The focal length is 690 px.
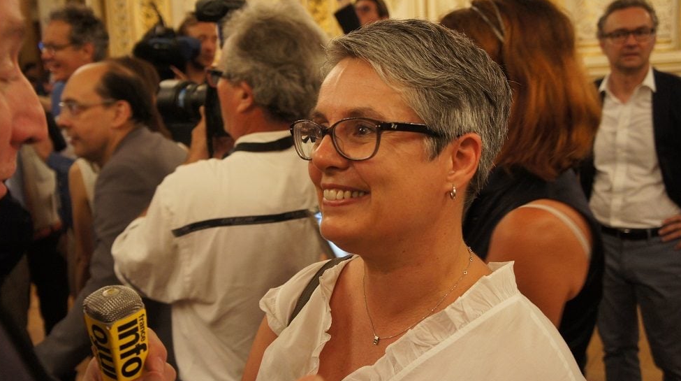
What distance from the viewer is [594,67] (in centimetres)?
654

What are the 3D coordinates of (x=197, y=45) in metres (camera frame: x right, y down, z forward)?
(-0.81, -0.82, 3.87)

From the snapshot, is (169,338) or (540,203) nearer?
(540,203)

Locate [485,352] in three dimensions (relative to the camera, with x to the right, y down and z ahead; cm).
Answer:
(23, 25, 108)

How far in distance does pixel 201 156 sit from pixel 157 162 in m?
0.27

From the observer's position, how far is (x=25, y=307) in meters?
3.18

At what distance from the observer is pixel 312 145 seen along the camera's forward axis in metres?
1.27

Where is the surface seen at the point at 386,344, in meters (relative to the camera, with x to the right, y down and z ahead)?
(0.08, 0.27, 1.20)

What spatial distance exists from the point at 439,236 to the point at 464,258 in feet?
0.26

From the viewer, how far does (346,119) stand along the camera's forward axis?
112 cm

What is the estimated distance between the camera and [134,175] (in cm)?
238

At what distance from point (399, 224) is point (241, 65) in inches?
37.2

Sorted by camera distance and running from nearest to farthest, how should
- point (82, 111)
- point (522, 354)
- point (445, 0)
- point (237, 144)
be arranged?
point (522, 354) → point (237, 144) → point (82, 111) → point (445, 0)

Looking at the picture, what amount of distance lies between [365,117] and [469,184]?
27 centimetres

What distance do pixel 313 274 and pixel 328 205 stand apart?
26 centimetres

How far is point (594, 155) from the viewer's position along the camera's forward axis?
3.31m

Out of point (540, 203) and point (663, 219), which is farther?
point (663, 219)

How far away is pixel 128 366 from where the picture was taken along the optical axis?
1.01 m

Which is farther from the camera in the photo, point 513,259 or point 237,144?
point 237,144

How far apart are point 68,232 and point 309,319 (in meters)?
2.59

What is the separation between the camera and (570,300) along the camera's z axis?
153cm

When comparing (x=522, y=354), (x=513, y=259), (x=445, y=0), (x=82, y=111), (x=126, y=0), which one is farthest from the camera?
(x=126, y=0)

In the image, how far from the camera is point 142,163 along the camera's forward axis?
2424mm
